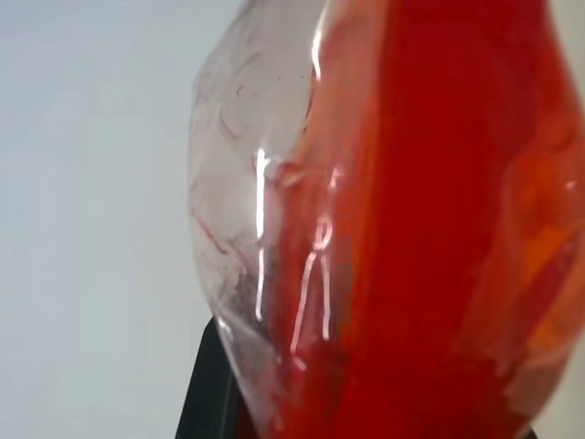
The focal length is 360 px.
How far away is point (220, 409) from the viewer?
6.0 centimetres

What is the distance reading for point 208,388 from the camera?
63 millimetres

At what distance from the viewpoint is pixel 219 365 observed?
0.210 feet

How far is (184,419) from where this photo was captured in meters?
0.060

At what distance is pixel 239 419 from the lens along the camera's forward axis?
0.059m

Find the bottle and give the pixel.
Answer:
[266, 229]
